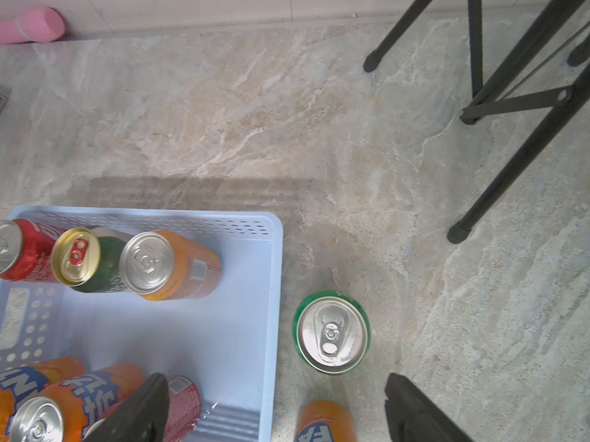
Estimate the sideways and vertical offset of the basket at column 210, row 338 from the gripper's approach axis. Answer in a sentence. The gripper should go 8.5 cm to the left and 17.0 cm down.
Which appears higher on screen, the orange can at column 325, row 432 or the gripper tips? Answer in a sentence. In the picture, the gripper tips appear higher than the orange can at column 325, row 432.
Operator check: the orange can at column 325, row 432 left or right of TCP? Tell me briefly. For the orange can at column 325, row 432, it's right.
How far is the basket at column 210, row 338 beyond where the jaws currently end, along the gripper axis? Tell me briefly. 18.3 cm from the fingertips.
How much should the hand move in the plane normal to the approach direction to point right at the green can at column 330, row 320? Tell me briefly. Shift 4.2 cm to the right and 6.3 cm down.
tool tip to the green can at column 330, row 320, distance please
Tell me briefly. About 12.4 cm from the green can at column 330, row 320.
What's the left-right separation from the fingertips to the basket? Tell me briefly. It comes to 8.5 cm to the left.
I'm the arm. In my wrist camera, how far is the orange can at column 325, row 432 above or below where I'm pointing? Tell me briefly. 16.2 cm down in the tool frame.
